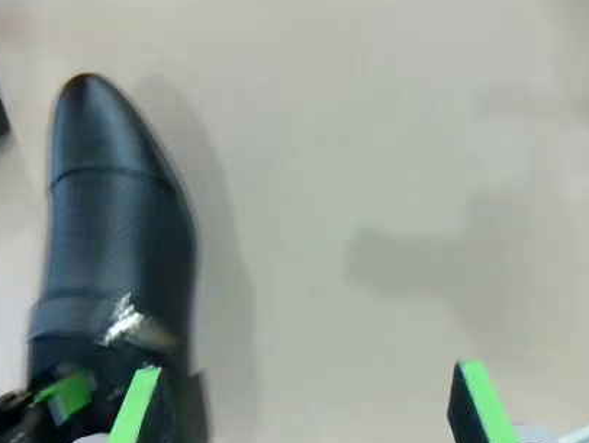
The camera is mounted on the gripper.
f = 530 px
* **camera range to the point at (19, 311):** 44.5 centimetres
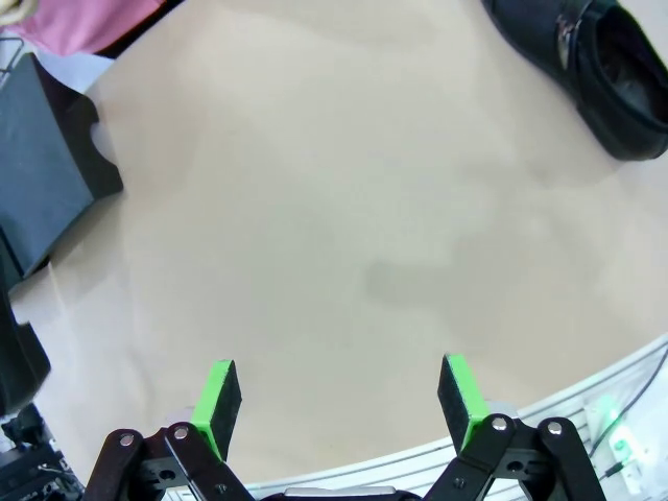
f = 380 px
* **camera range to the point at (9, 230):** 40.8 centimetres
